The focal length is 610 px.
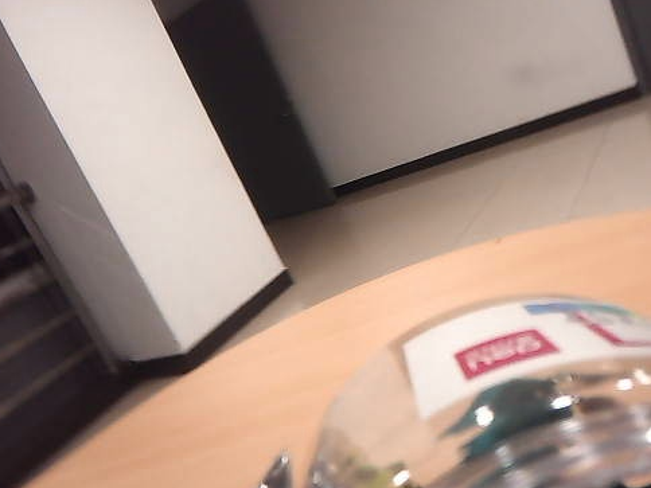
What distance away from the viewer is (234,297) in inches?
135.79

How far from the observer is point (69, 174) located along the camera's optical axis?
2.996 m

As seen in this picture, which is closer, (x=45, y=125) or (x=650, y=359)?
(x=650, y=359)

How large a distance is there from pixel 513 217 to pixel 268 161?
308.8 cm

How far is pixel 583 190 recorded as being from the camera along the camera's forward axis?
2915 mm

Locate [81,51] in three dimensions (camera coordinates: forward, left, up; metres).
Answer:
(3.071, 1.199, 0.949)

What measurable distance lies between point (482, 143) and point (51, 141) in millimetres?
3136

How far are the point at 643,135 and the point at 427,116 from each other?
1859 mm

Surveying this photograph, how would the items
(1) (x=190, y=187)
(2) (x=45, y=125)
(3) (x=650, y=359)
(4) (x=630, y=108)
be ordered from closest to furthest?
1. (3) (x=650, y=359)
2. (2) (x=45, y=125)
3. (1) (x=190, y=187)
4. (4) (x=630, y=108)

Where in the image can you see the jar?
[545, 446]

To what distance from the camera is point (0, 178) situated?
10.476 ft

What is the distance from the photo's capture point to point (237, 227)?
355.6 cm

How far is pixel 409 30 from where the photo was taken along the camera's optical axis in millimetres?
4704

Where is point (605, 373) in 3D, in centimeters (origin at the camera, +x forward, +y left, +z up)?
(8.5, -4.0, -1.8)

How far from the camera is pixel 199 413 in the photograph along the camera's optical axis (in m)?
0.565

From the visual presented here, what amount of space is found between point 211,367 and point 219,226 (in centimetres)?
283.9

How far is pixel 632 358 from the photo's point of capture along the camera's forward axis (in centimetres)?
8.8

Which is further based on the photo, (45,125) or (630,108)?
(630,108)
